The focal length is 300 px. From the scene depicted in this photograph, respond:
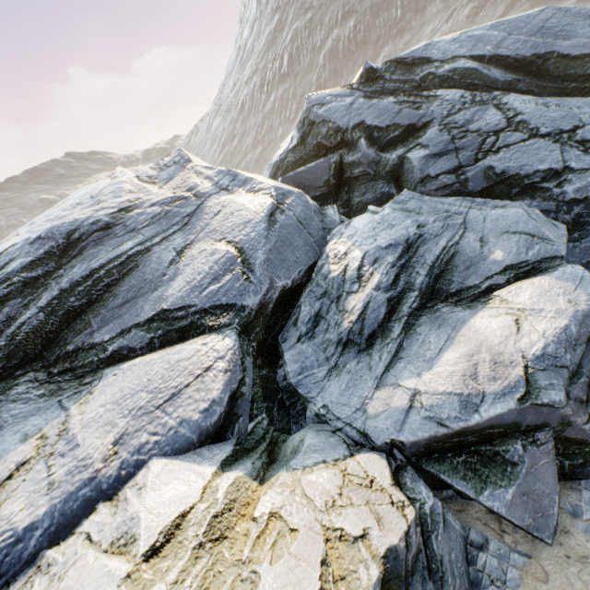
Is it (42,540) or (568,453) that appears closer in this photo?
(42,540)

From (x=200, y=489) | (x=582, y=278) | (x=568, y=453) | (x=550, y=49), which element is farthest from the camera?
(x=550, y=49)

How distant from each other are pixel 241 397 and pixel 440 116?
11.4 metres

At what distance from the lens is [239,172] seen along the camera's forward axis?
10.0 metres

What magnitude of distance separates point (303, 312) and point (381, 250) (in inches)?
94.5

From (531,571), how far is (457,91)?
1329 cm

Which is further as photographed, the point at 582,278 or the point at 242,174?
the point at 242,174

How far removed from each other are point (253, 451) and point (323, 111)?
12.9 m

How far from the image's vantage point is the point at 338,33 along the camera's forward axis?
217 feet

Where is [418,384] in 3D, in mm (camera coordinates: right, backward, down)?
(2065, -4949, 1508)

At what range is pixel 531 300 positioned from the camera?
505 centimetres

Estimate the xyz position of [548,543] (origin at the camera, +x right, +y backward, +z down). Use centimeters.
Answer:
(344, -399, 336)

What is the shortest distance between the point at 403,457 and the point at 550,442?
6.68ft

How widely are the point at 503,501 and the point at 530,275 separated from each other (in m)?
3.93

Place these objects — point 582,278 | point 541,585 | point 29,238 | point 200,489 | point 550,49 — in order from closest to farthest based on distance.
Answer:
point 200,489 → point 541,585 → point 582,278 → point 29,238 → point 550,49

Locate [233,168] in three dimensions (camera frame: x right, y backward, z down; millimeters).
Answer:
(-16222, -78062, -33542)

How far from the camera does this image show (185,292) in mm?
6883

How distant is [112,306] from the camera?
7.67 m

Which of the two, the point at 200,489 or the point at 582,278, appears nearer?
the point at 200,489

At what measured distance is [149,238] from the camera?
873 cm

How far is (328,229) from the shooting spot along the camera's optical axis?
9.18 metres

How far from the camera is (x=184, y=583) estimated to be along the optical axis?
8.75 feet

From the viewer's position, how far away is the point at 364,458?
456 centimetres
